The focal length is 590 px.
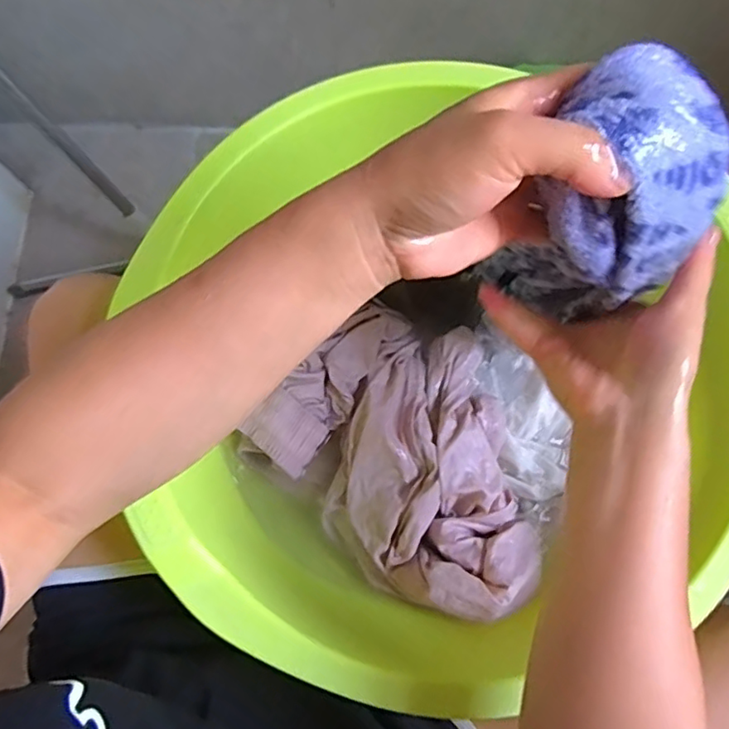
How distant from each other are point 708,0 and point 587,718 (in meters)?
0.824

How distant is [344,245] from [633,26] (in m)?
0.734

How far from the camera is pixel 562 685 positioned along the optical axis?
26.9 cm

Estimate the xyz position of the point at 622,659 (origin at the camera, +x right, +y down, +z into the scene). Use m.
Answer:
(0.115, 0.131, 0.260)

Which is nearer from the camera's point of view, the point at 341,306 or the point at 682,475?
the point at 341,306

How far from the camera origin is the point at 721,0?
72.0 centimetres

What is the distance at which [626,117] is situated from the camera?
0.206 m

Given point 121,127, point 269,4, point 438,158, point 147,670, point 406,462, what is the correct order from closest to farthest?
point 438,158 → point 147,670 → point 406,462 → point 269,4 → point 121,127

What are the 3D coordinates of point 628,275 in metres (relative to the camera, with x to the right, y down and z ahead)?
(0.125, -0.042, 0.277)

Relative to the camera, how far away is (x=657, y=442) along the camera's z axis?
28.9 centimetres

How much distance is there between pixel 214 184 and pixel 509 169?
275 millimetres

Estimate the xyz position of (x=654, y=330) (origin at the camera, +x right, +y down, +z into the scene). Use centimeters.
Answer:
(14.8, -1.7, 30.1)

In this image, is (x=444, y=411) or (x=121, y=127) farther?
(x=121, y=127)

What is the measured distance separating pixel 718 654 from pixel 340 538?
0.286 metres

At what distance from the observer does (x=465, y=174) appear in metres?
0.206

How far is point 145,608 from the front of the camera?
0.435m

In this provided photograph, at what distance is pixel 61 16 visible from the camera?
808 mm

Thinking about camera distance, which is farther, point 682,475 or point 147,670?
point 147,670

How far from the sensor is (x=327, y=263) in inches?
9.35

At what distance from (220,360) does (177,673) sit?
24.4 cm

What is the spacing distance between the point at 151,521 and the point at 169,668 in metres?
0.105

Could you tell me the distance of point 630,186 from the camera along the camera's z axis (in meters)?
0.214

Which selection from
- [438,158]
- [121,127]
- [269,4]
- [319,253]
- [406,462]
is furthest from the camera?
[121,127]
